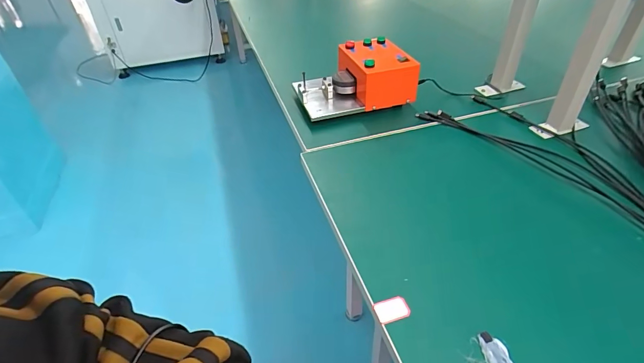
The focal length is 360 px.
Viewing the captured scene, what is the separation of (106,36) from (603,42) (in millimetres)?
2753

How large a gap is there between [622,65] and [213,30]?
97.24 inches

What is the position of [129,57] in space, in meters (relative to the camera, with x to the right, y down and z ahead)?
(-1.326, -0.854, 2.495)

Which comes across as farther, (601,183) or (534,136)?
(534,136)

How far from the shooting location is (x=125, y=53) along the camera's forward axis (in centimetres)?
243.3

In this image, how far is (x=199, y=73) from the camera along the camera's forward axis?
2653 millimetres

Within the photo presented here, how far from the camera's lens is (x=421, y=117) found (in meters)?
0.676

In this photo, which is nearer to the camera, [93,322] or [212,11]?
[93,322]

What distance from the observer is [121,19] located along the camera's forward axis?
91.07 inches

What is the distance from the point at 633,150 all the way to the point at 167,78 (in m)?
2.660

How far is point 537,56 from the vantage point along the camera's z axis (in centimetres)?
109.2

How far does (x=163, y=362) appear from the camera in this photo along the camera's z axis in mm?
289

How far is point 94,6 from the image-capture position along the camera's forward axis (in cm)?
233.1

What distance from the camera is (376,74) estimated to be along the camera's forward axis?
2.103 feet

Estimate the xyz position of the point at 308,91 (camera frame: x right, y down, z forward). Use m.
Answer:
(-0.025, -0.175, 0.706)

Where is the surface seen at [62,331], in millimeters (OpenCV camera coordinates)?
(-183, 106, 256)

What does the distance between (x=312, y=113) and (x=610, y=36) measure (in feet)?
1.552

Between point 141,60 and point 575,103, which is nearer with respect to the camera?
point 575,103

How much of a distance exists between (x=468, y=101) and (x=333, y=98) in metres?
0.274

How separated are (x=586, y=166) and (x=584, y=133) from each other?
0.109 meters

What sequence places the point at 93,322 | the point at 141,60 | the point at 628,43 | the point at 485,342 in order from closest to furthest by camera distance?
the point at 93,322, the point at 485,342, the point at 628,43, the point at 141,60

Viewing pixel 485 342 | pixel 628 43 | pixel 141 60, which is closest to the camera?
pixel 485 342

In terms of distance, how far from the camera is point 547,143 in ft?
1.981
